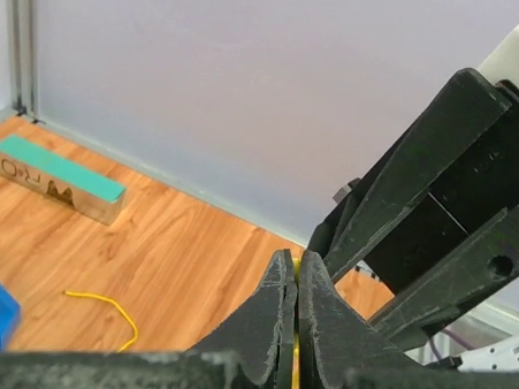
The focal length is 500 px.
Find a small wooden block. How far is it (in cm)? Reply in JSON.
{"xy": [43, 170], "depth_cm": 69.7}
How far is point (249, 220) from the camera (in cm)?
87.8
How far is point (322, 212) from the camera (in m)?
0.863
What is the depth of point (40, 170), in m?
0.698
